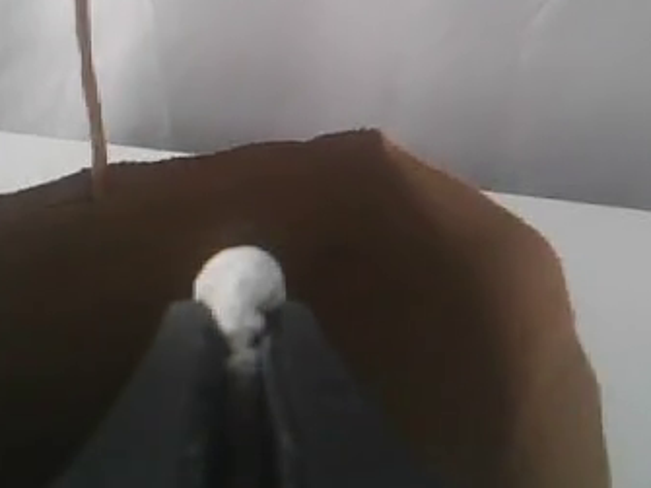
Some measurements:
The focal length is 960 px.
camera-to-pixel x=409, y=45 distance ... 64.0cm.
estimated depth of pixel x=558, y=273 ... 22.4cm.
distance from pixel x=463, y=415 to pixel x=558, y=273 ... 6.6cm.
